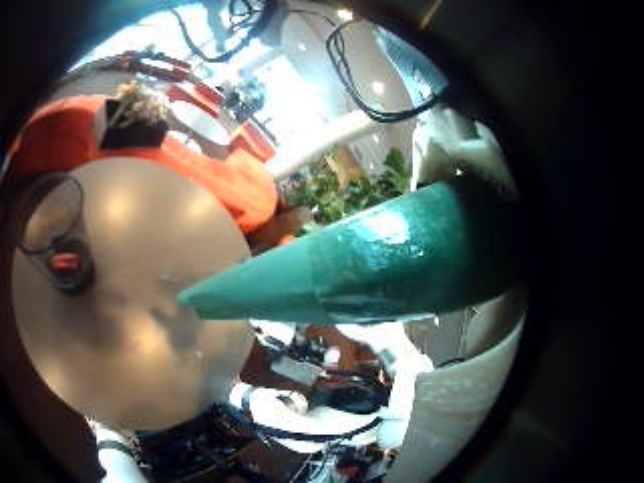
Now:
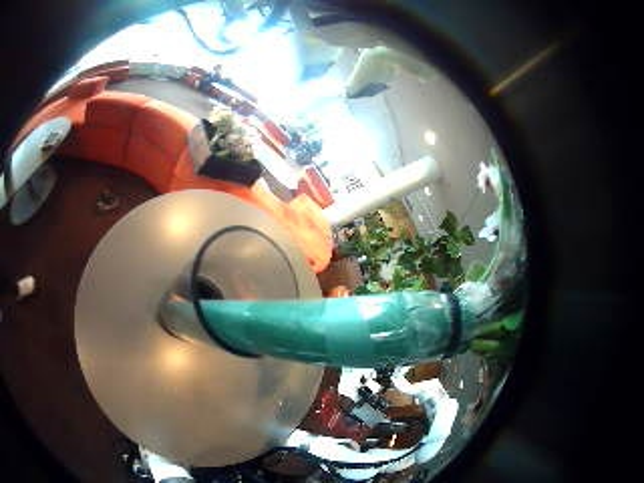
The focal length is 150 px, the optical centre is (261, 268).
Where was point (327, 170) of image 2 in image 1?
[271, 124]
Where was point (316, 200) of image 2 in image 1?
[256, 154]
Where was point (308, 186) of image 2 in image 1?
[246, 141]
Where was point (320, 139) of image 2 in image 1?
[261, 95]
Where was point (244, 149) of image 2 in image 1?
[150, 113]
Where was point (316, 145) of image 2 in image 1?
[257, 101]
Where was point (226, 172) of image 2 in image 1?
[129, 139]
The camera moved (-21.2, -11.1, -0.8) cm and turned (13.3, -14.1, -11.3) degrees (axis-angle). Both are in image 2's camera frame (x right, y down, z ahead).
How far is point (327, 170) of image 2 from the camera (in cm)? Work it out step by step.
Same point in image 1: (271, 124)
Lens distortion: too large to triangulate
Estimated depth ≈ 390.9 cm
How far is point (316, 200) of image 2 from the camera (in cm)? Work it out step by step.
Same point in image 1: (256, 154)
Lens distortion: too large to triangulate
Estimated depth ≈ 307.4 cm
